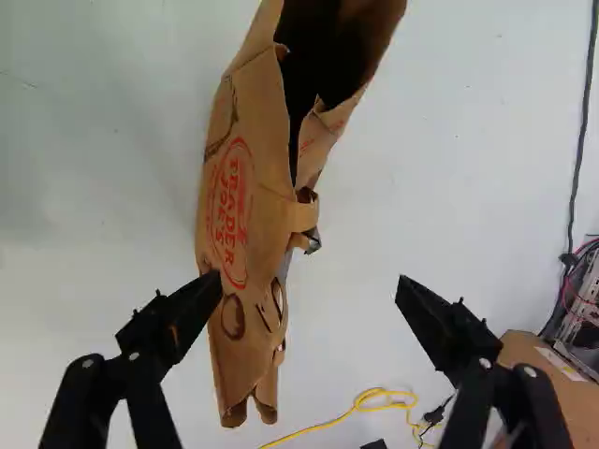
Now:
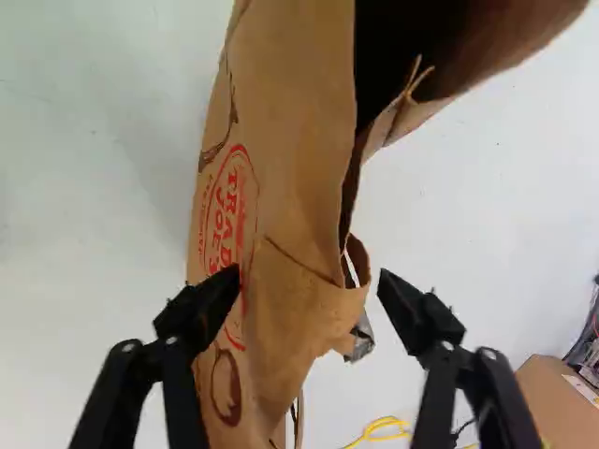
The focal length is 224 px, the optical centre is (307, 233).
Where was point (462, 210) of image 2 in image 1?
[429, 193]
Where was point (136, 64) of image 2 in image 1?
[151, 74]
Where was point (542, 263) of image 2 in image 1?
[506, 241]
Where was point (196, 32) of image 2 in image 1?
[199, 48]
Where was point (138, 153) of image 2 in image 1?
[152, 147]
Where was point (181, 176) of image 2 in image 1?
[188, 166]
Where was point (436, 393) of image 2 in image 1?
on the gripper
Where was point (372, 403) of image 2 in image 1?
[361, 374]
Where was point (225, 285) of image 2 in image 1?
on the gripper
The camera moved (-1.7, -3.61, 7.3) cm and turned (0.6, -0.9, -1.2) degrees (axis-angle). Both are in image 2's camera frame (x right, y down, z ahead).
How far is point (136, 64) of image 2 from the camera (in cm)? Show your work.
Match in image 1: (151, 74)
Lens distortion: small
Without the rotation = (151, 74) rotated by (-0.6, 0.9, 1.2) degrees = (161, 76)
Shift in x = 161 - 136 = 25 px
Pixels from centre = 161 - 307 = -146 px
Depth = (focal length * move right - pixels from centre * move ahead) / shift = (224 * (-1.7) - (-146) * 7.3) / 25 = (-380.8 - (-1065.8)) / 25 = 685 / 25 = 27.4 cm
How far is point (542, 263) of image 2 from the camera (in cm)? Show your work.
Match in image 1: (506, 241)
Lens distortion: too large to triangulate
Depth by eye ~ 57.7 cm
